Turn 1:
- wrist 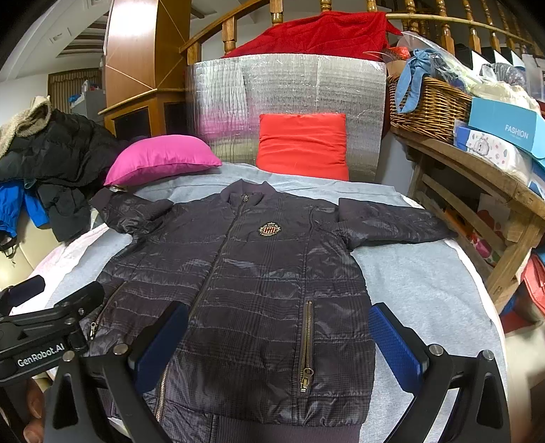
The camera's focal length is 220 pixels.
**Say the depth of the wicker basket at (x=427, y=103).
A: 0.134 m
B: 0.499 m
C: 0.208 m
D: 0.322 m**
B

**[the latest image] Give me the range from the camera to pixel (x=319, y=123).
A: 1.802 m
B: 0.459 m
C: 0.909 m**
C

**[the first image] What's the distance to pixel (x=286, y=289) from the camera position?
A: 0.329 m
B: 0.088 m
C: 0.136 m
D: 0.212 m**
A

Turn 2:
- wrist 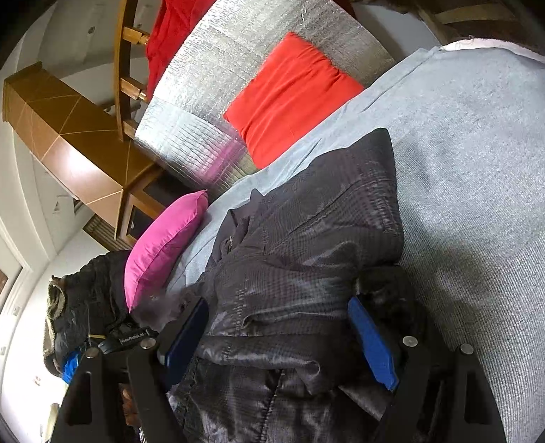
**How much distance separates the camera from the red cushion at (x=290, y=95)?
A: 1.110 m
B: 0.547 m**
B

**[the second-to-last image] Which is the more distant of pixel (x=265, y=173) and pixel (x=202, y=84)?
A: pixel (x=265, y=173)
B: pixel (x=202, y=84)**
B

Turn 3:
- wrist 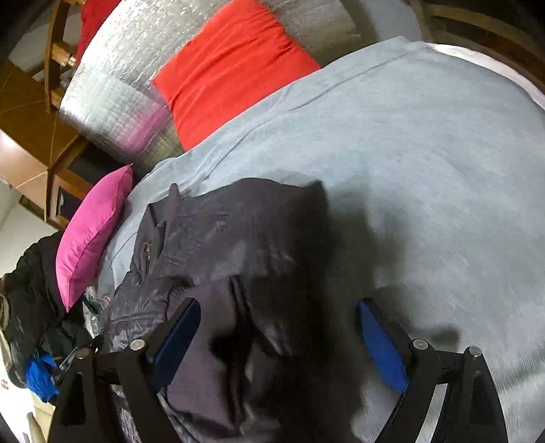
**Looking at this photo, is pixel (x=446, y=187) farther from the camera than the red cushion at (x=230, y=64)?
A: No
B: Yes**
A

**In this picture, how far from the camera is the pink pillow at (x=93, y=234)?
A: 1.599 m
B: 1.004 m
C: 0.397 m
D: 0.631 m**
C

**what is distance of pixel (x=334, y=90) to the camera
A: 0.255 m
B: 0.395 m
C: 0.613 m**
A

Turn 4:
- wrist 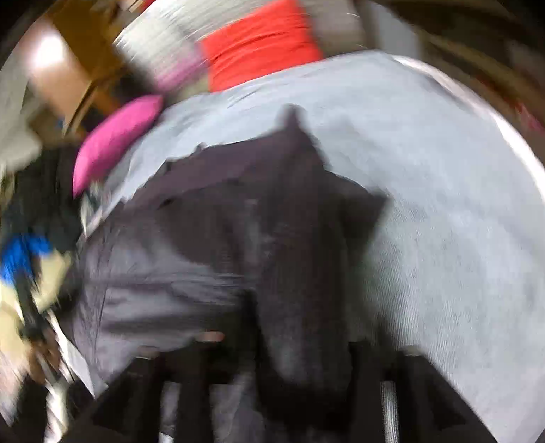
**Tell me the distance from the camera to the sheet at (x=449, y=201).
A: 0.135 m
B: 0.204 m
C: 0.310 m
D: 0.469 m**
A

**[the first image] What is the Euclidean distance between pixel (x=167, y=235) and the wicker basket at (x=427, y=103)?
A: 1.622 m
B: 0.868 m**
B

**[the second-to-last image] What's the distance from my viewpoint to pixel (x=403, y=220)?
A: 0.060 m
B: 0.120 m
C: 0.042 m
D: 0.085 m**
B

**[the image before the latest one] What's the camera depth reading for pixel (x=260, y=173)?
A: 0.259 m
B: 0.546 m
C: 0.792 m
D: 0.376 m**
A

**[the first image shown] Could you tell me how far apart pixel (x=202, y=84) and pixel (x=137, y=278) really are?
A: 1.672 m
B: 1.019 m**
B

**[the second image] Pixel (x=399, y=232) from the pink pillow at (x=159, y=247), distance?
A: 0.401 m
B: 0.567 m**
B

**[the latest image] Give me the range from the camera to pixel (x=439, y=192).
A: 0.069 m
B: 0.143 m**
B

